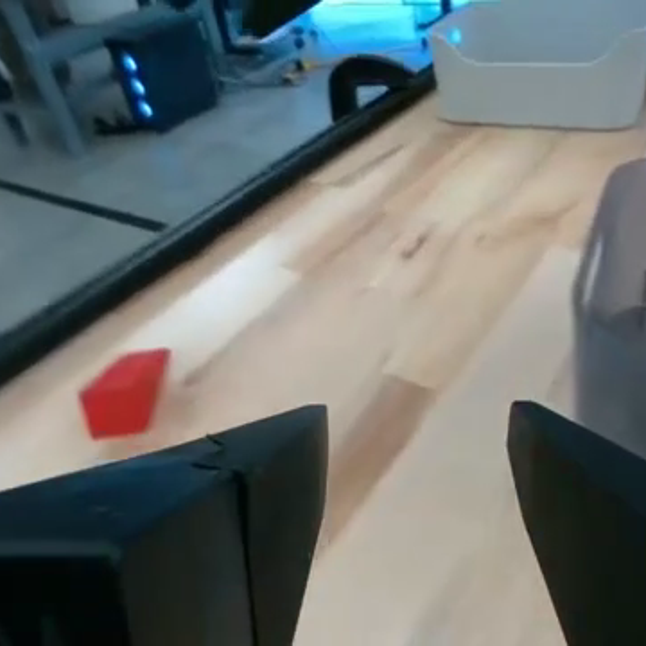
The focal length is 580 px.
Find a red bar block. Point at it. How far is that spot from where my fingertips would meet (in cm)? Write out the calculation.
Where the fingertips would meet: at (416, 431), depth: about 11.0 cm
Red bar block: at (119, 395), depth: about 28.9 cm
Forward = object depth - fingertip depth = 28.9 - 11.0 = 17.9 cm
Right of the fingertips: about -13.2 cm
Down from the fingertips: about 1.4 cm
Straight-line distance = sqrt(forward^2 + right^2 + down^2) = sqrt(17.9^2 + (-13.2)^2 + 1.4^2) = 22.3 cm
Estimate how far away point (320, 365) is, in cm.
31.5
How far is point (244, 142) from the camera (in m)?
2.933
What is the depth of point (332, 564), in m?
0.224
